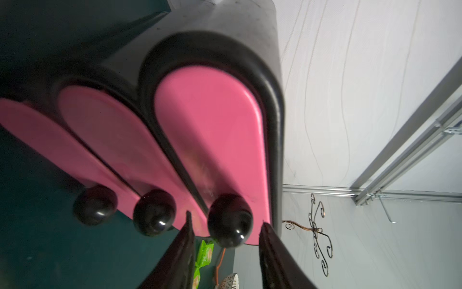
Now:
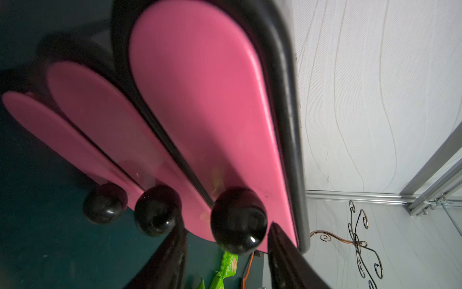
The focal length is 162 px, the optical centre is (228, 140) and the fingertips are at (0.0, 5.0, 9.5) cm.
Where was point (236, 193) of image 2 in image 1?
[229, 199]
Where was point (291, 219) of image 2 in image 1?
[269, 217]
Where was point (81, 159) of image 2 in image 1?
[72, 163]
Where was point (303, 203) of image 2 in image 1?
[280, 205]
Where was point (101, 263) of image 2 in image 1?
[86, 261]
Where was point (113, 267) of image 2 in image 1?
[98, 265]
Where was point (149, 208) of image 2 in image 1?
[148, 211]
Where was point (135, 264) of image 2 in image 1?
[119, 261]
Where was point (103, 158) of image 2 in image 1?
[100, 164]
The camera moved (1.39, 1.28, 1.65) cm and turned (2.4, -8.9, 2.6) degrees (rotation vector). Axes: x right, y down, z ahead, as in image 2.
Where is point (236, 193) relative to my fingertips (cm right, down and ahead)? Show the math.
In image 1: (229, 199)
Lens distortion: small
Corrected for the turn = (229, 199) rotated by (-2.4, 8.9, -2.6) degrees = (258, 207)
Disparity in x = 258 - 236 = 22 px
Pixels from centre = 258 - 228 = 30 px
Depth = (focal length * move right - pixels from centre * move ahead) / disparity = (162 * 1.39 - 30 * 1.65) / 22 = (225.18 - 49.5) / 22 = 175.68 / 22 = 8.0 cm
Right of the camera: about 0.4 cm
Down from the camera: about 2.4 cm
Offset = (right, down, depth) - fingertips = (0.4, 2.4, 8.0) - (0.0, 5.0, 9.5) = (0.4, -2.6, -1.5) cm
Would the fingertips close on that exact spot? no
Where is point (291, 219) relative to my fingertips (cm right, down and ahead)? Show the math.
In image 1: (269, 217)
Lens distortion: small
Corrected for the turn = (269, 217) rotated by (-2.4, 8.9, -2.6) degrees = (302, 227)
Disparity in x = 302 - 291 = 11 px
Pixels from centre = 302 - 228 = 74 px
Depth = (focal length * move right - pixels from centre * move ahead) / disparity = (162 * 1.39 - 74 * 1.65) / 11 = (225.18 - 122.1) / 11 = 103.08 / 11 = 9.4 cm
Right of the camera: about 3.6 cm
Down from the camera: about 4.3 cm
Offset = (right, down, depth) - fingertips = (3.6, 4.3, 9.4) - (0.0, 5.0, 9.5) = (3.6, -0.7, -0.1) cm
Would the fingertips close on that exact spot? maybe
